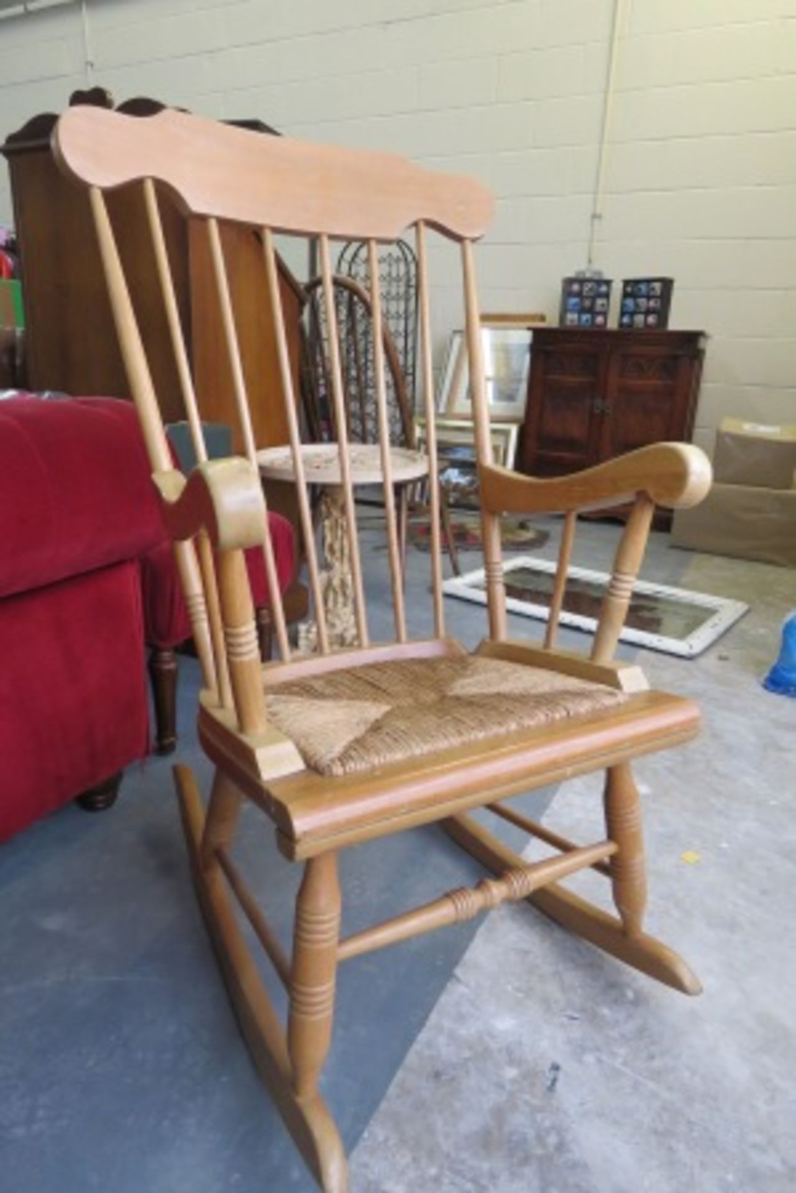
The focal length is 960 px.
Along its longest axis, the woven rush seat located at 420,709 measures 38.9cm.
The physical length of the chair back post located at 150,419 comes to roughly 58.3cm.
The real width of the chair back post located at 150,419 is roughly 2.4cm.
